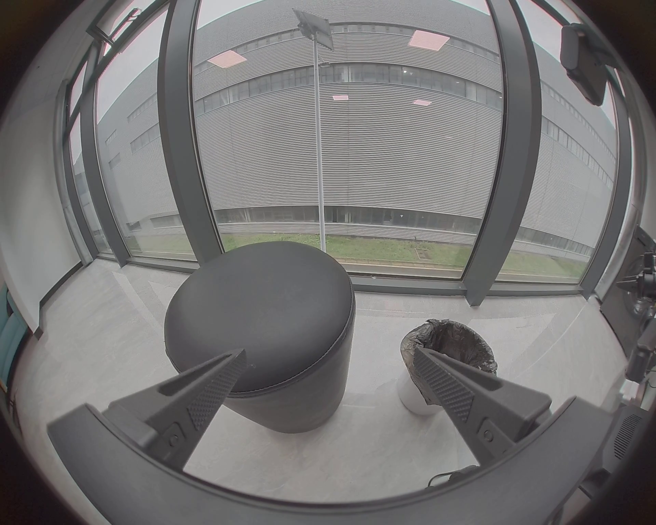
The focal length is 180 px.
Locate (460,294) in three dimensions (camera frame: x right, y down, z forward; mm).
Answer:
(714, 165, 812)

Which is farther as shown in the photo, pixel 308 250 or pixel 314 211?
pixel 314 211

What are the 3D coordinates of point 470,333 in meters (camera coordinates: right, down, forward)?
(0.394, 0.193, 0.387)

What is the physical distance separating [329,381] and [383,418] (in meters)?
0.39

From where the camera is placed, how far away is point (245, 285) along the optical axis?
0.26m

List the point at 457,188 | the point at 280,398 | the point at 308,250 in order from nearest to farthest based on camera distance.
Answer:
the point at 280,398, the point at 308,250, the point at 457,188

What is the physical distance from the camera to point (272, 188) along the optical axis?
77.1 centimetres

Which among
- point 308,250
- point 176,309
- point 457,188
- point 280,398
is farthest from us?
point 457,188

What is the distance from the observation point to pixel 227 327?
19.3cm

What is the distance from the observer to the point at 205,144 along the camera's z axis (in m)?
0.66

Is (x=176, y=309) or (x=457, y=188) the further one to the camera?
(x=457, y=188)

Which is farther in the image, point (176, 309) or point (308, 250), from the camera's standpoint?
point (308, 250)

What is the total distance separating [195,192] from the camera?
73.3cm

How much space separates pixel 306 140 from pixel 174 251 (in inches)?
51.16

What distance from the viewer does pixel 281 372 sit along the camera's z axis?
0.523ft

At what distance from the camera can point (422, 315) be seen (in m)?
0.74

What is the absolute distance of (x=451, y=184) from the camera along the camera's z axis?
635mm

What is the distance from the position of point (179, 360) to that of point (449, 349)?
61.8 cm

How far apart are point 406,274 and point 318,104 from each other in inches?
35.41

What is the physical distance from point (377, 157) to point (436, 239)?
1.568ft

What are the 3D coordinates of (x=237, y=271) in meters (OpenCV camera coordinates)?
(-0.155, 0.014, 0.285)

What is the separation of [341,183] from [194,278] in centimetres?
65.5

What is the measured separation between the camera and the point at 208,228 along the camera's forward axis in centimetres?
86.3
